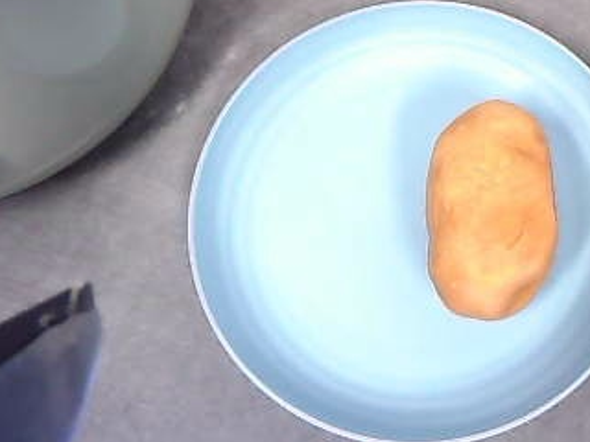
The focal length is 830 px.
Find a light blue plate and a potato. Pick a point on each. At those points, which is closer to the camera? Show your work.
Light blue plate: at (319, 299), depth ≈ 37.1 cm
Potato: at (491, 192), depth ≈ 32.3 cm
Depths: 32.3 < 37.1
Closer: potato
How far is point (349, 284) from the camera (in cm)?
37.3
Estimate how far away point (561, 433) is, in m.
0.344
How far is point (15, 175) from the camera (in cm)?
37.0
